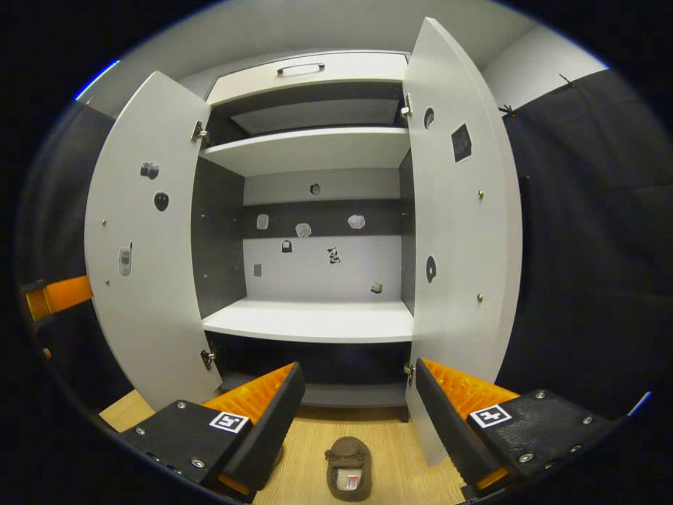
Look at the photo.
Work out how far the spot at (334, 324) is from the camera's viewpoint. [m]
0.484
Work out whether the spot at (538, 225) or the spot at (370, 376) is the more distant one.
spot at (538, 225)
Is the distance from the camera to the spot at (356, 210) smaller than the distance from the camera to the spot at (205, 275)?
No
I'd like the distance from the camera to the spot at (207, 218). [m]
0.478
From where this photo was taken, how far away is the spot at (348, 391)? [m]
0.485
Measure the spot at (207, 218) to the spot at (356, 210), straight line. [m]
0.403
